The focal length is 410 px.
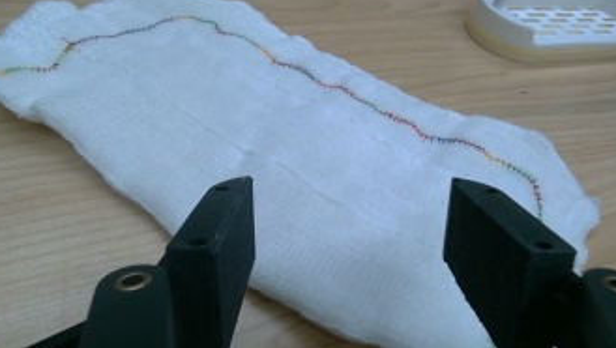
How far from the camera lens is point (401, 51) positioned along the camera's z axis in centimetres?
27.1

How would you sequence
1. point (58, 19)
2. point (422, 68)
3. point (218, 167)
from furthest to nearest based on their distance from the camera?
point (422, 68) > point (58, 19) > point (218, 167)

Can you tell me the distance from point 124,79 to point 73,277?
0.322ft

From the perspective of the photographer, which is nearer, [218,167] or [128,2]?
[218,167]

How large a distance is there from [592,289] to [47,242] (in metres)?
0.16

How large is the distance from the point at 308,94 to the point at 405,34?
0.12 meters

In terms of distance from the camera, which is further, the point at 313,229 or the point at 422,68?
the point at 422,68

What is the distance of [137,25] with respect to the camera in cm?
22.2

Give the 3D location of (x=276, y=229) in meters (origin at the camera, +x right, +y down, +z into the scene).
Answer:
(-0.012, 0.021, 0.152)

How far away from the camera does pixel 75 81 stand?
18.8 cm

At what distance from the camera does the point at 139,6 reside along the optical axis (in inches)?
9.15

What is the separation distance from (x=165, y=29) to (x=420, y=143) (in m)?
0.15

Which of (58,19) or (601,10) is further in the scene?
(601,10)

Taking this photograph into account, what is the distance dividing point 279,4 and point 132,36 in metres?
0.11

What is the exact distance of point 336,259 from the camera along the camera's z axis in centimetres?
14.6

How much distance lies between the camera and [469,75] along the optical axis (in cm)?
26.6

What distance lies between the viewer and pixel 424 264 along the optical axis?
147 millimetres

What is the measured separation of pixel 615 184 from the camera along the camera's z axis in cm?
22.0

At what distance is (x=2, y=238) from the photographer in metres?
0.14

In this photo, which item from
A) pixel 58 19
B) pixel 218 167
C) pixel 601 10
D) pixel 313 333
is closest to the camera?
pixel 313 333

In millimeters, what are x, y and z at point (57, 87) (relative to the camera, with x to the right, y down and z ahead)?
(-112, -39, 183)

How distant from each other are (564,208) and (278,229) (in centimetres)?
13.6

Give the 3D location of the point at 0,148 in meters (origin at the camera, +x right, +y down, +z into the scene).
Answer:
(-0.126, -0.010, 0.167)
